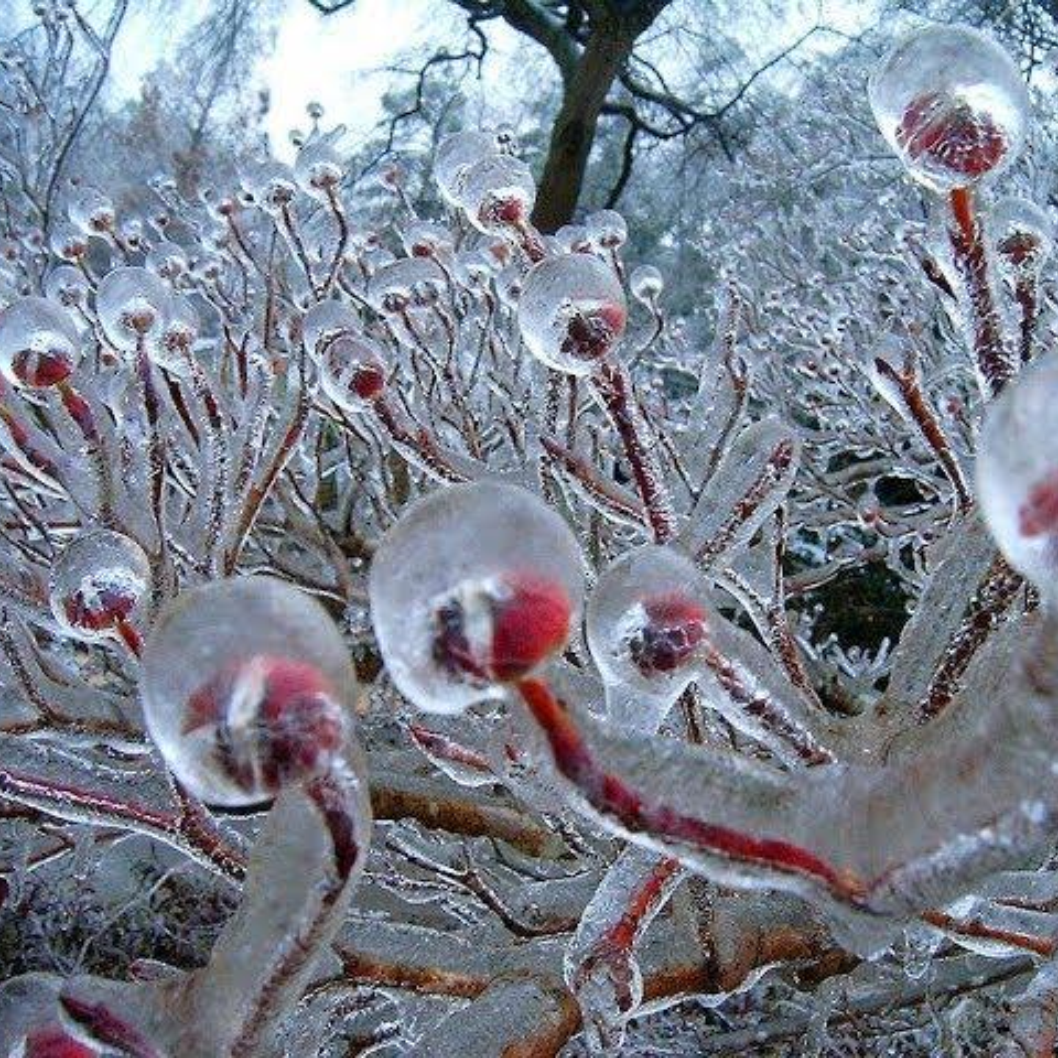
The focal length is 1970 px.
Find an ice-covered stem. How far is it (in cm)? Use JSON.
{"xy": [979, 292], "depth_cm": 26.3}
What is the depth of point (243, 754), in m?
0.195
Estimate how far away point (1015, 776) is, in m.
0.194
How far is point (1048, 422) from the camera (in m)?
0.177
